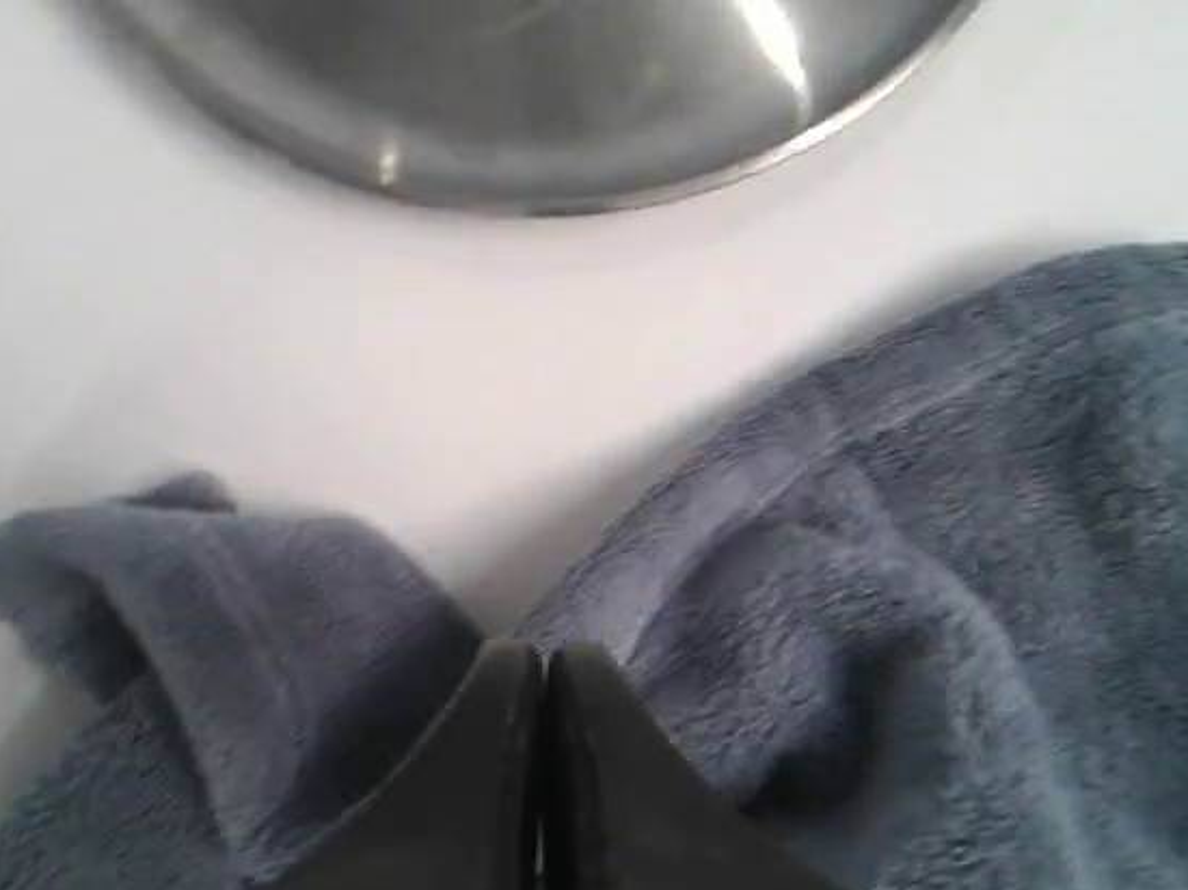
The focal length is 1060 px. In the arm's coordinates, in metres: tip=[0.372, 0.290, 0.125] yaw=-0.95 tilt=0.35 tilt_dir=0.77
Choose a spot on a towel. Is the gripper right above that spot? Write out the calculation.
Towel: pixel (923, 584)
Going straight down, the gripper lands at: (555, 612)
Gap right in the image: about 0.072 m
Gap up in the image: about 0.013 m
Image right, in the arm's axes = (cos(yaw), sin(yaw)) = (cos(-0.95), sin(-0.95)) = (0.582, -0.813)
Image up, in the arm's axes = (-sin(yaw), cos(yaw)) = (0.813, 0.582)
Move = gap right * image right + gap up * image up = 0.072 * (0.582, -0.813) + 0.013 * (0.813, 0.582) = (0.052, -0.051) m
Goal = tip + move = (0.372, 0.290) + (0.052, -0.051) = (0.424, 0.239) m
Length of the move = sqrt(0.052^2 + (-0.051)^2) = 0.073 m
Lined up (within 0.02 m)? 0.073 >= 0.02, so no
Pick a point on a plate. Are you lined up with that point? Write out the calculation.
Plate: pixel (532, 85)
Going straight down, the gripper lands at: (555, 612)
Gap right in the image: about -0.008 m
Gap up in the image: about 0.128 m
Image right, in the arm's axes = (cos(yaw), sin(yaw)) = (cos(-0.95), sin(-0.95)) = (0.582, -0.813)
Image up, in the arm's axes = (-sin(yaw), cos(yaw)) = (0.813, 0.582)
Move = gap right * image right + gap up * image up = -0.008 * (0.582, -0.813) + 0.128 * (0.813, 0.582) = (0.099, 0.081) m
Goal = tip + move = (0.372, 0.290) + (0.099, 0.081) = (0.471, 0.371) m
Length of the move = sqrt(0.099^2 + 0.081^2) = 0.128 m
Lined up (within 0.02 m)? 0.128 >= 0.02, so no
